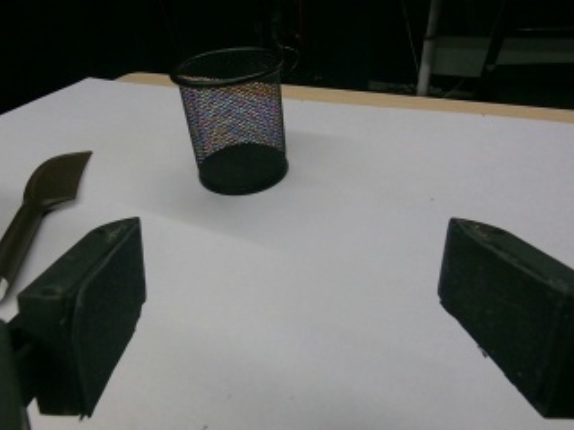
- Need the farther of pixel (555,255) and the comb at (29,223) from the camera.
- The comb at (29,223)
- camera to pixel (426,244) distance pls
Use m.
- 0.270 meters
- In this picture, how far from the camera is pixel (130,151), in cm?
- 41.2 centimeters
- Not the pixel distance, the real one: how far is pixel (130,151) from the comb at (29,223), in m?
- 0.140 meters
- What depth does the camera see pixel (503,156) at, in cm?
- 35.1 centimeters
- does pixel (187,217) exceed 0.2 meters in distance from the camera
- Yes
